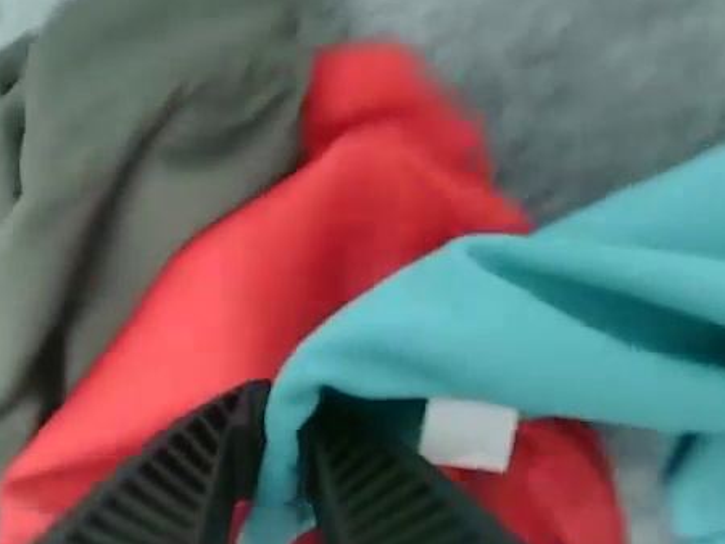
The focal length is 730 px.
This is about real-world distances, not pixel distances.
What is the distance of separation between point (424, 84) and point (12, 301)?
0.097 meters

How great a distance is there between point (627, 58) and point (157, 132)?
0.106m

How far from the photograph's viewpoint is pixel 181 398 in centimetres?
13.5

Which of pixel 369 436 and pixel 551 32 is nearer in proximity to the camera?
pixel 369 436

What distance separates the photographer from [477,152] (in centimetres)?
16.6

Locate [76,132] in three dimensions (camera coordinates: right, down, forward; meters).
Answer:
(-0.053, -0.026, 0.133)

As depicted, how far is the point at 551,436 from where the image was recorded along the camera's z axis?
0.140m

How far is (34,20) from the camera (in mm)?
193

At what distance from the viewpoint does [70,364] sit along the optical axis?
0.476 ft

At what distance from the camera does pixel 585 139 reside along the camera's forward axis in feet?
0.562

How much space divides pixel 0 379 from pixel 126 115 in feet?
0.183

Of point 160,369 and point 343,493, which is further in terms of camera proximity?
point 160,369

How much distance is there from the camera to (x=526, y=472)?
0.140 meters

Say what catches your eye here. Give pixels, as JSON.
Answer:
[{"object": "olive shirt", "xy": [82, 211]}]

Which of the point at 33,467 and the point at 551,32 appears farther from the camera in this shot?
the point at 551,32

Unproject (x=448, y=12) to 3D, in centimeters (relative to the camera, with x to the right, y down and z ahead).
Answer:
(2.0, -6.2, 17.5)

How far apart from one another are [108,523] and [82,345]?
6.2 cm

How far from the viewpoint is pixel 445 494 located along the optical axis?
98 millimetres
